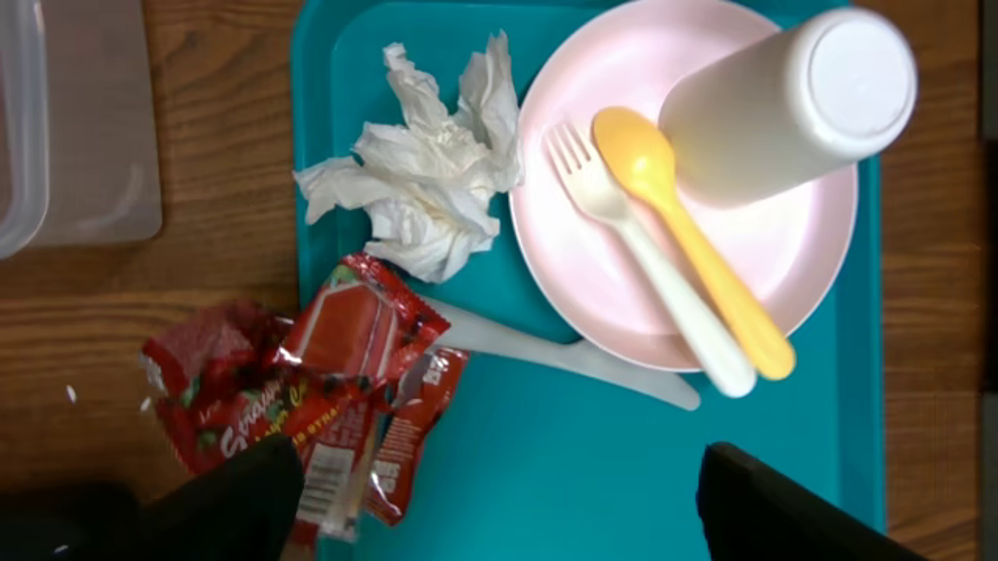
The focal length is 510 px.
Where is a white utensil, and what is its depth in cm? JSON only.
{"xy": [598, 195], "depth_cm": 25.1}
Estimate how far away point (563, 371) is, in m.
0.264
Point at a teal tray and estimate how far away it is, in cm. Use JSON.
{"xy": [559, 469], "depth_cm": 26.5}
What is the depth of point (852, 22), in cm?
18.6
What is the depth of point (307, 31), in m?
0.226
